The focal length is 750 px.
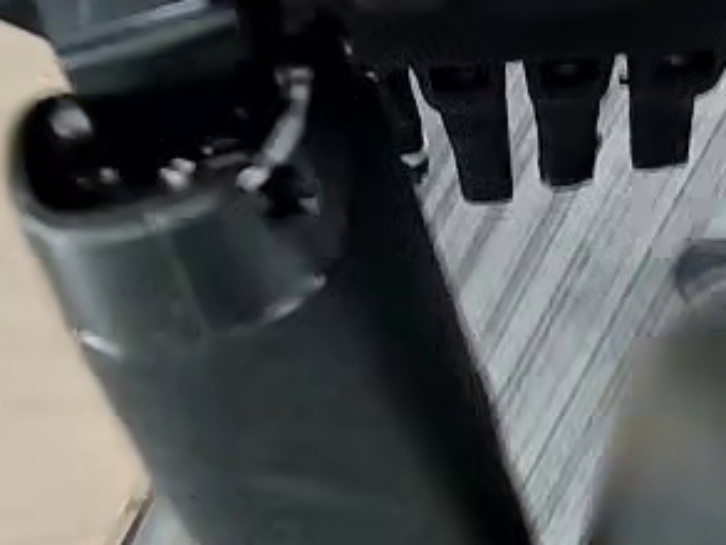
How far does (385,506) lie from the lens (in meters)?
0.069

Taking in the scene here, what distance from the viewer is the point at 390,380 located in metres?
0.063

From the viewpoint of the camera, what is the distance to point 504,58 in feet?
0.207

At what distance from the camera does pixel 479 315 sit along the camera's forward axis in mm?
657

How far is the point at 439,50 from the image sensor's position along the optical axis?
2.45 inches

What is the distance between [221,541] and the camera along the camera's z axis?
7.1 centimetres

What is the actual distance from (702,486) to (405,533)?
47mm

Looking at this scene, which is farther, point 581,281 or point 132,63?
point 581,281

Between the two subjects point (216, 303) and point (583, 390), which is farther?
point (583, 390)

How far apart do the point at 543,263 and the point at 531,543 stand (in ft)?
1.856

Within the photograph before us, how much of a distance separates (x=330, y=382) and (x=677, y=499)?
60mm

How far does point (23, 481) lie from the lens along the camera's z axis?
711 millimetres

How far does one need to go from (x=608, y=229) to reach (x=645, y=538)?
54.5cm

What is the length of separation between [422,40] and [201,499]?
0.043m

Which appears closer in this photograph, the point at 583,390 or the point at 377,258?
the point at 377,258

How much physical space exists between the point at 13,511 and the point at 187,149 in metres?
0.746

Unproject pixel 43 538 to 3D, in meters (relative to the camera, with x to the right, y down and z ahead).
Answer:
(-0.288, 0.242, 0.755)

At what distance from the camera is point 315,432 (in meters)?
0.064

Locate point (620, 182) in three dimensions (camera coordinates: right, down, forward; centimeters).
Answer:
(21.4, -7.6, 60.7)

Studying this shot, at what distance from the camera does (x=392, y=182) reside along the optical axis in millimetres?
60

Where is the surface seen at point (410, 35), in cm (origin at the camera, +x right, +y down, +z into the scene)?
(0.4, -1.9, 6.0)
